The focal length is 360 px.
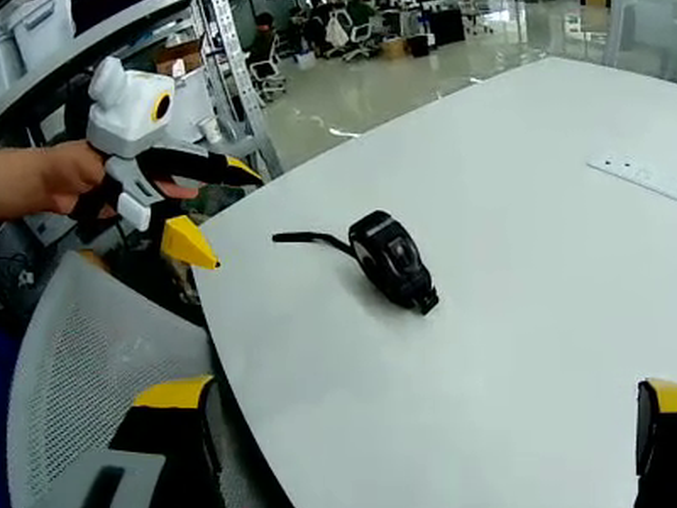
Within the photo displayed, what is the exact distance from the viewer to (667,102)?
507 mm

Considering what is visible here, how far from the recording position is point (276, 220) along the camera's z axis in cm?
58.2

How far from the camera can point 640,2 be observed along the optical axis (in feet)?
1.900

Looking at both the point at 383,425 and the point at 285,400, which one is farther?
the point at 285,400

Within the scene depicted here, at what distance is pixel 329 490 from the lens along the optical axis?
0.255 metres

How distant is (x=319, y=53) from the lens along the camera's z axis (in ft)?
17.363

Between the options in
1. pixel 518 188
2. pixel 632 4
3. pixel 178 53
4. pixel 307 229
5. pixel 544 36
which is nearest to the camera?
pixel 518 188

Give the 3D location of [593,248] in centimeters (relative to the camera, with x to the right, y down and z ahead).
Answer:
(28.6, -0.1, 33.5)

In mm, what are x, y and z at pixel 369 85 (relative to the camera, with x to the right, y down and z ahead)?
(293, -1873, 3703)

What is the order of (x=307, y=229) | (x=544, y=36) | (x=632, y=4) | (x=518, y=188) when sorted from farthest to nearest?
(x=544, y=36) > (x=632, y=4) > (x=307, y=229) > (x=518, y=188)

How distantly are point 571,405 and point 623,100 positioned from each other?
728 millimetres

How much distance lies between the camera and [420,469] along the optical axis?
245mm

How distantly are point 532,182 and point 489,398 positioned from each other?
334 millimetres

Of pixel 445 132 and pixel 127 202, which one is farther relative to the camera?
pixel 445 132

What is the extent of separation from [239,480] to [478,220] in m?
0.407

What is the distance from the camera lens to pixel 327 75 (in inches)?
182.15

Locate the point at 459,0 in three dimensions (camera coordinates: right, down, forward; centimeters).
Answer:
(179.4, -416.5, 459.6)

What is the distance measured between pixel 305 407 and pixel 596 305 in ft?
0.985

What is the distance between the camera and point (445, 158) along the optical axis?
57.3 cm

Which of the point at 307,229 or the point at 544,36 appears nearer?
the point at 307,229

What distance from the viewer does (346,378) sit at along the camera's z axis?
0.333m

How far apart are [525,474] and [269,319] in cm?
31.8

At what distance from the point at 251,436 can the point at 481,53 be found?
4.597m
